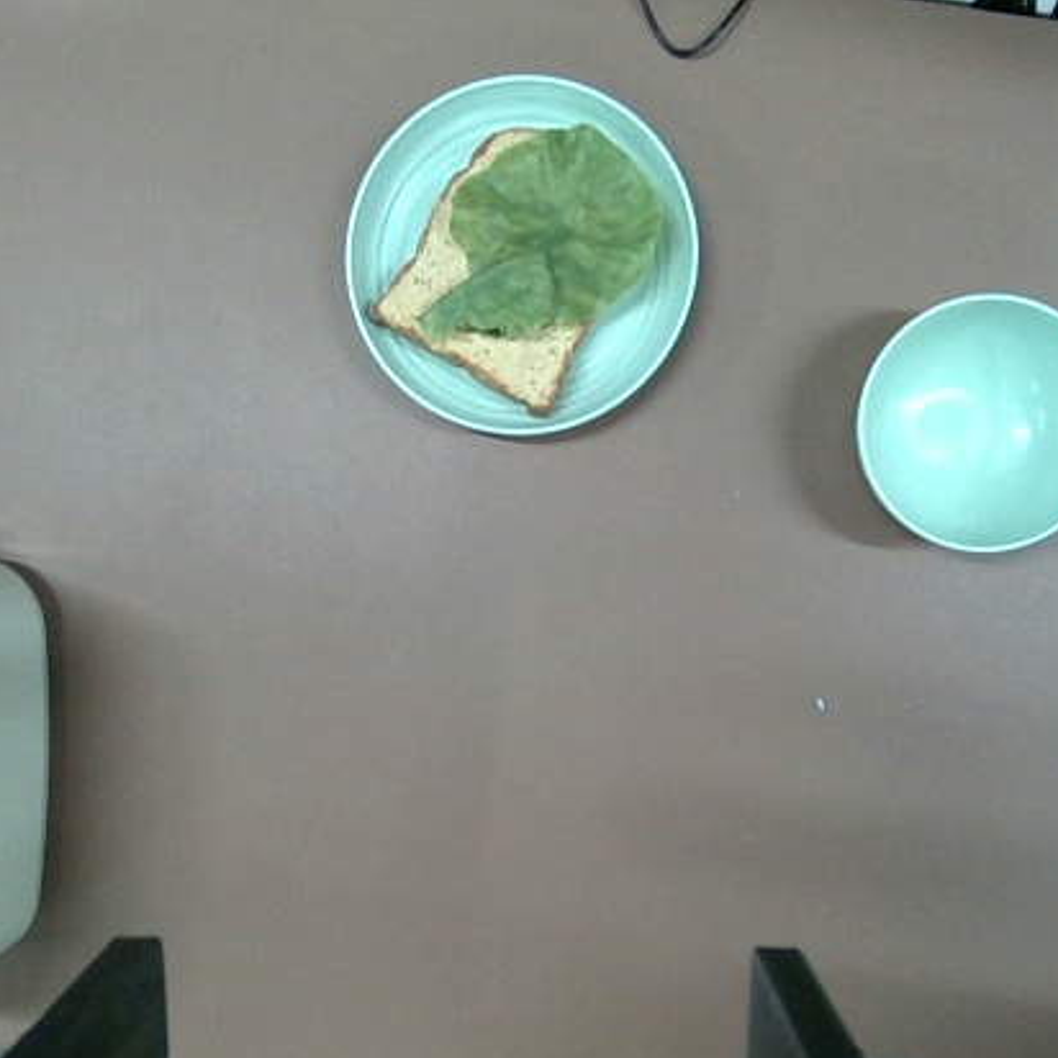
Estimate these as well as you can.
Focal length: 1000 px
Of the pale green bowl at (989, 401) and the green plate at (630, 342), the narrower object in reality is the pale green bowl.
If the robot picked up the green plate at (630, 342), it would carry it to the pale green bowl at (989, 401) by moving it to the right in the frame.
